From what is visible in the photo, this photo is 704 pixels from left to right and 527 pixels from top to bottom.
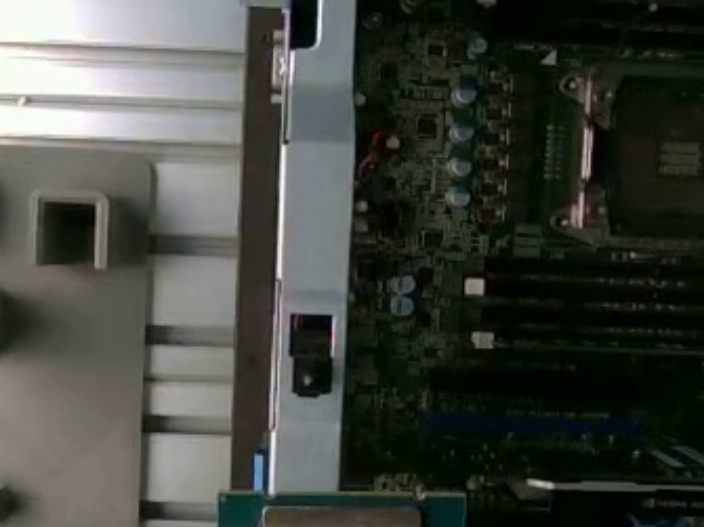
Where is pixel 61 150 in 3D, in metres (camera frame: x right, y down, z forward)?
(-0.123, -0.048, 0.349)

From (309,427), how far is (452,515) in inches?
1.87

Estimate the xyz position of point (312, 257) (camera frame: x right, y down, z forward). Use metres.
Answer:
(-0.009, -0.001, 0.195)

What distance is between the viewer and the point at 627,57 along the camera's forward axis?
35.5 centimetres

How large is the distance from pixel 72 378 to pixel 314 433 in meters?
0.192

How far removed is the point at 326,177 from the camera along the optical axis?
19.4 cm

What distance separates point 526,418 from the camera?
13.86 inches

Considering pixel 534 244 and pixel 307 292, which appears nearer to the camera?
pixel 307 292

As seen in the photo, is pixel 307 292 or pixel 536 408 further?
pixel 536 408

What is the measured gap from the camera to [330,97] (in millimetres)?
206

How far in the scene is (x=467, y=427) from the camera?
35.1 cm

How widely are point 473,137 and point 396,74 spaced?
41mm

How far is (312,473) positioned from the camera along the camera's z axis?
0.645ft

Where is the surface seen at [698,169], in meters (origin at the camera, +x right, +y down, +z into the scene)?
(0.143, -0.039, 0.357)

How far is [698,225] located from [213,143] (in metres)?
0.207

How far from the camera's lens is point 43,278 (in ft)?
1.146

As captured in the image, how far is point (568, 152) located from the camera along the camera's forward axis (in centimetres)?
35.4

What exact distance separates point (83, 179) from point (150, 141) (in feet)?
0.108

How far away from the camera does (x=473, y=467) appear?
0.975 ft

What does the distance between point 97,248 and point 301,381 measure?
14.9 centimetres

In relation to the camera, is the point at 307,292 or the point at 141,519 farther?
the point at 141,519
